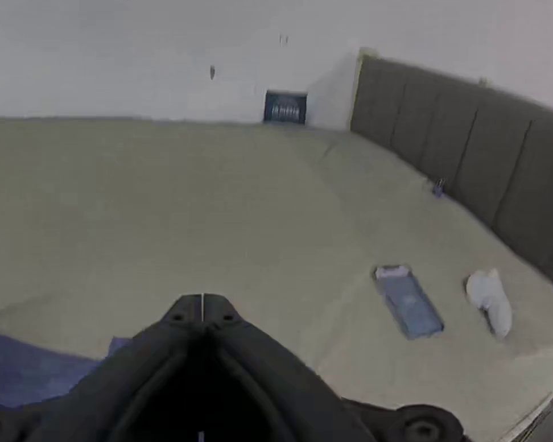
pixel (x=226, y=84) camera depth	46 inches
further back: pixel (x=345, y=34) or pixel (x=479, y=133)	pixel (x=345, y=34)
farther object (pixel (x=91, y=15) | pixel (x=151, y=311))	pixel (x=91, y=15)
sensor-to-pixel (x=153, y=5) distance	36 inches
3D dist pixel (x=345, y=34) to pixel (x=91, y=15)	40 inches
